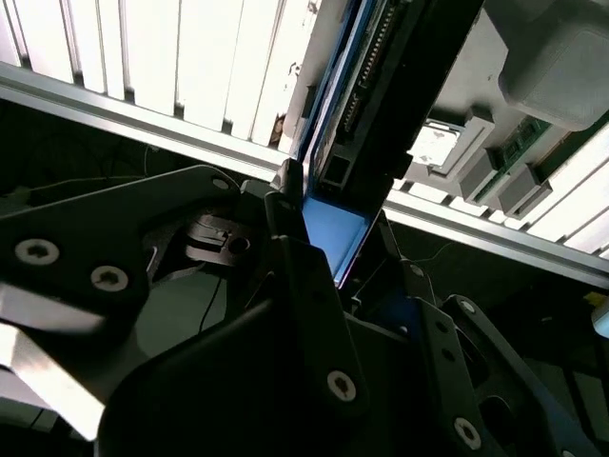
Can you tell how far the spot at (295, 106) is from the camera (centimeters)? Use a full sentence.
From where the picture was taken, the spot at (295, 106) is about 28.4 cm away.
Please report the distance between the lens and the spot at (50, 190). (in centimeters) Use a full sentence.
The distance from the camera to the spot at (50, 190) is 160.6 cm.
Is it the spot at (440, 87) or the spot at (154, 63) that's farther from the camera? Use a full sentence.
Of the spot at (440, 87) and the spot at (154, 63), the more remote from the camera is the spot at (154, 63).
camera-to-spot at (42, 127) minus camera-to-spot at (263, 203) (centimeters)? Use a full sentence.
Behind the spot at (263, 203), at a greater camera distance, sits the spot at (42, 127), by 124.5 cm.
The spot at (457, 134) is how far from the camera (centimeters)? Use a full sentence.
Relative to the camera, the spot at (457, 134) sits at a depth of 26.0 cm.
